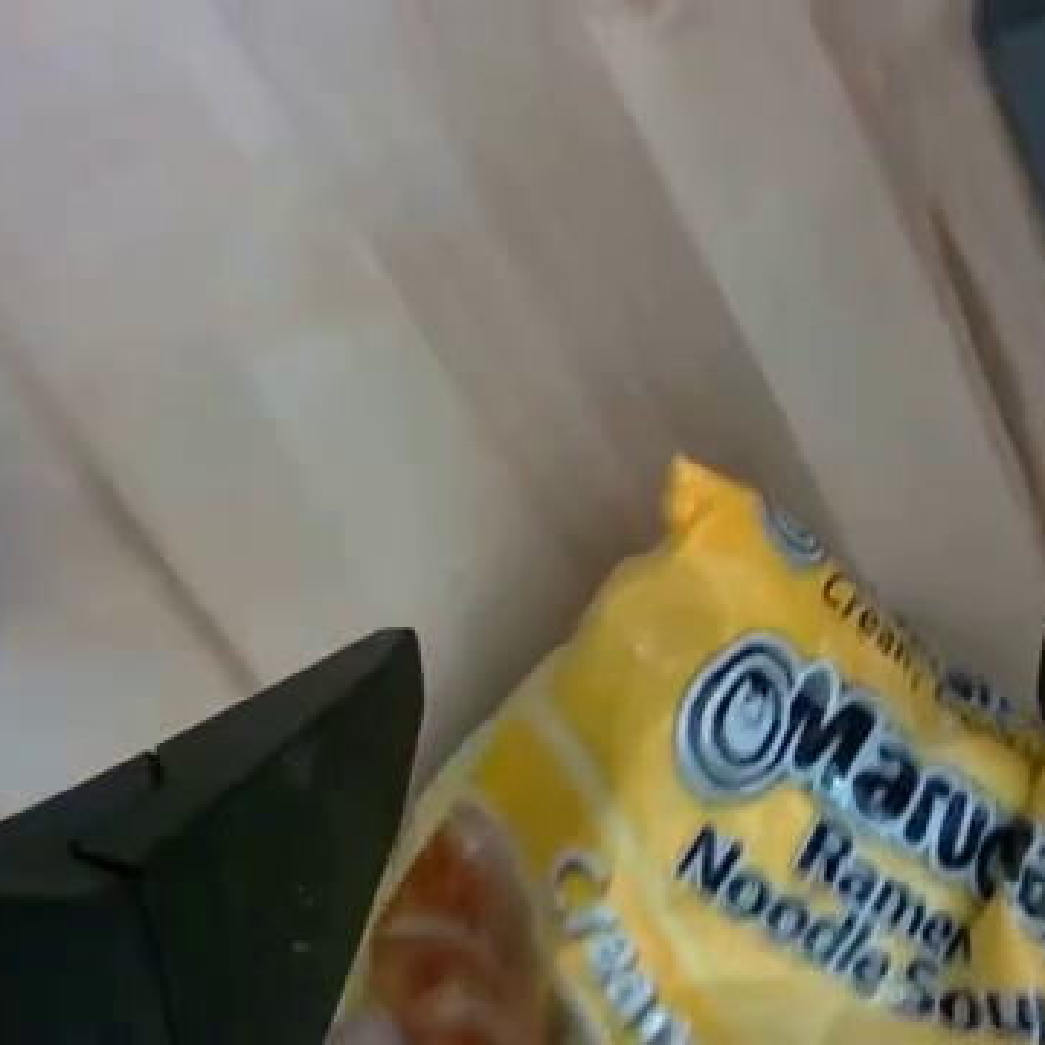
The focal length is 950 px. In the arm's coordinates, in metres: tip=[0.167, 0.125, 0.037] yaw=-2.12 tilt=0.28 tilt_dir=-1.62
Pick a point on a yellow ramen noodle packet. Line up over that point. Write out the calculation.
Yellow ramen noodle packet: at (817, 828)
Spot straight below the gripper: (716, 630)
Offset right in the image: about 0.015 m
Offset up in the image: about -0.030 m
Image right, in the arm's axes = (cos(yaw), sin(yaw)) = (cos(-2.12), sin(-2.12)) = (-0.522, -0.853)
Image up, in the arm's axes = (-sin(yaw), cos(yaw)) = (0.853, -0.522)
Move = offset right * image right + offset up * image up = 0.015 * (-0.522, -0.853) + (-0.030) * (0.853, -0.522) = (-0.033, 0.003) m
Target = tip + move = (0.167, 0.125) + (-0.033, 0.003) = (0.134, 0.128) m
Length of the move = sqrt((-0.033)^2 + 0.003^2) = 0.033 m
Already lined up (within 0.02 m)? 0.033 >= 0.02, so no
